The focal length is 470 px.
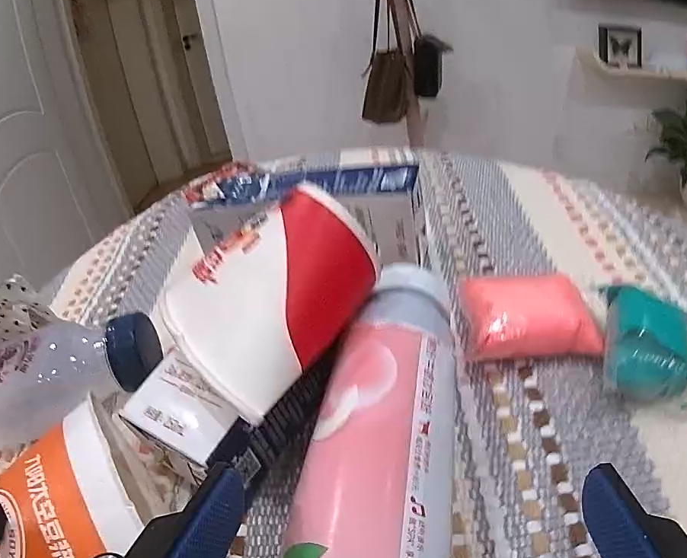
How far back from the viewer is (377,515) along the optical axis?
0.347 feet

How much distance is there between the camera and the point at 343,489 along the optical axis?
114 mm

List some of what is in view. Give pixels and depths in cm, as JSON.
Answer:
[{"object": "pink bottle", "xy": [372, 508], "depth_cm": 10.7}, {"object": "red-and-white paper cup", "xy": [281, 304], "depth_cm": 15.2}, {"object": "blue box", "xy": [340, 181], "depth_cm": 25.2}, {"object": "cloth", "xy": [570, 540], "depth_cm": 12.6}, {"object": "teal wrapper", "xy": [646, 342], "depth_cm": 15.0}, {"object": "coral packet", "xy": [524, 315], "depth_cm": 18.6}]

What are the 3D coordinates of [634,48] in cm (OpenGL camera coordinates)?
(107.3, 96.5, -142.5)

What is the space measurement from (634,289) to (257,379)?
154 millimetres

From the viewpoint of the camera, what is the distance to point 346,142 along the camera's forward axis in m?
1.777

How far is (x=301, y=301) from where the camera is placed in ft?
0.500

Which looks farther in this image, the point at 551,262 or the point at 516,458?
the point at 551,262

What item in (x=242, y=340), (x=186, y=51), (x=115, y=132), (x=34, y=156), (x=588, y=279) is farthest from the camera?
(x=186, y=51)

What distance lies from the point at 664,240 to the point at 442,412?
0.201 meters

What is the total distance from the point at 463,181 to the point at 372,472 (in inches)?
10.21

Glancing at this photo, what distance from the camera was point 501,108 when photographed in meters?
1.656

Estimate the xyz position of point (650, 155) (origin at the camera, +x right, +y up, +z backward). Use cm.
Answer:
(128.2, 58.7, -166.7)

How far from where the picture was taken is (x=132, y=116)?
9.542 ft

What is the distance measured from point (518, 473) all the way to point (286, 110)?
5.740ft

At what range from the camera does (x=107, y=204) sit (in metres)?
2.150

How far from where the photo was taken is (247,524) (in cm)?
15.9

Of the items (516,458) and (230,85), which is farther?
(230,85)
